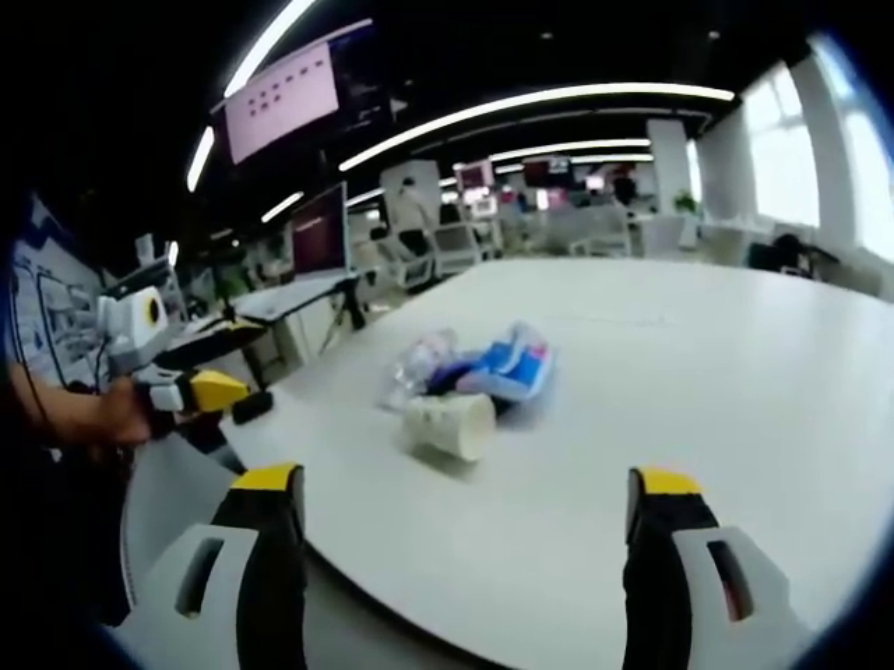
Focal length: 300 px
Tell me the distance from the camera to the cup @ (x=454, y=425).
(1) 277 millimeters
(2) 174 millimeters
1
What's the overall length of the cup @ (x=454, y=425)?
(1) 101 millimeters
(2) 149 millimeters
1
